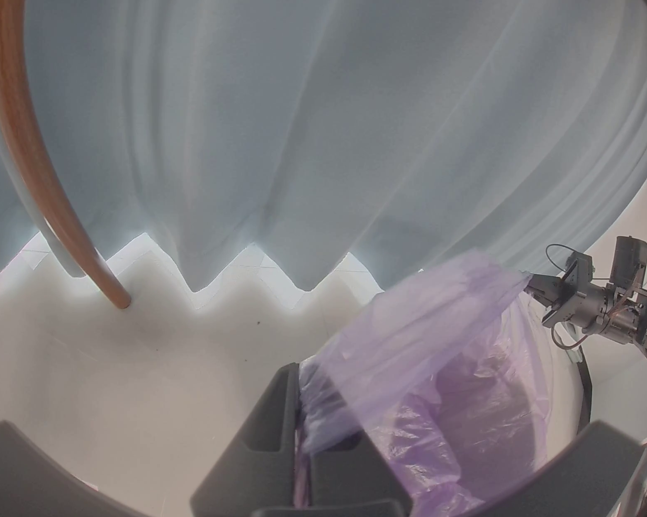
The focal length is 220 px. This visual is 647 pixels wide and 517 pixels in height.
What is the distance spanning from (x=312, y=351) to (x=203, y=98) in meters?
0.38

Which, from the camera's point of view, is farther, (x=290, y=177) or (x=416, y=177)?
(x=416, y=177)

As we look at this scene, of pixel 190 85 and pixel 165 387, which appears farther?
pixel 165 387

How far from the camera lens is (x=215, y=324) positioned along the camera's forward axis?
1.037 feet

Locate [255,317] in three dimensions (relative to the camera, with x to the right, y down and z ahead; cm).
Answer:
(-11.7, 10.5, 35.6)

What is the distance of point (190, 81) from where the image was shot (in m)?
0.10

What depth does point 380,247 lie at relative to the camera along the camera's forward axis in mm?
439

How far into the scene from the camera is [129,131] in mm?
172

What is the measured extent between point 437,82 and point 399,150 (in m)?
0.07

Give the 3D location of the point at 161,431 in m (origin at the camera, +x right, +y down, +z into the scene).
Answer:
(-0.206, 0.234, 0.185)

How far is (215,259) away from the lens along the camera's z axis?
29.6 centimetres

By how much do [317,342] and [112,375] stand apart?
341 mm

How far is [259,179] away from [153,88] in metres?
0.17

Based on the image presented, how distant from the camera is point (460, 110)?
0.823 feet

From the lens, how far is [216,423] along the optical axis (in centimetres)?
22.7

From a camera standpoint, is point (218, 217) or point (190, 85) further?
point (218, 217)

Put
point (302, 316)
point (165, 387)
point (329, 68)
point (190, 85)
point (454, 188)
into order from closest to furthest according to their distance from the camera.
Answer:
point (190, 85)
point (329, 68)
point (165, 387)
point (454, 188)
point (302, 316)

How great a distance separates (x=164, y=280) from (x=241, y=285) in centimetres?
14.3

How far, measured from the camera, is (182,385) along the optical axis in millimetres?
237

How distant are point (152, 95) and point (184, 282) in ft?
0.97

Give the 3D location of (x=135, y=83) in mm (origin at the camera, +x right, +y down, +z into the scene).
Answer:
(-189, -186, 131)

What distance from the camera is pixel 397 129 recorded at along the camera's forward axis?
7.13 inches

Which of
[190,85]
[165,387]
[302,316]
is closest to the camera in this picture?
[190,85]
